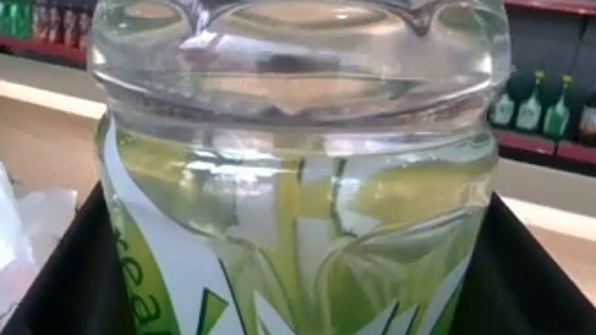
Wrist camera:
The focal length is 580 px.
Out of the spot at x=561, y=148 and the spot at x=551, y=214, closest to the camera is the spot at x=551, y=214.
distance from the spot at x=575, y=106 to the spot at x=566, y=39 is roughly 0.7 feet
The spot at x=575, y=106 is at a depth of 5.8 feet.
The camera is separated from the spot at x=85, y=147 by 2.2 feet.
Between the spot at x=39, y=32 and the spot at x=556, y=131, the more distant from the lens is the spot at x=39, y=32.
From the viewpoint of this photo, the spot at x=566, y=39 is 6.1 feet away.
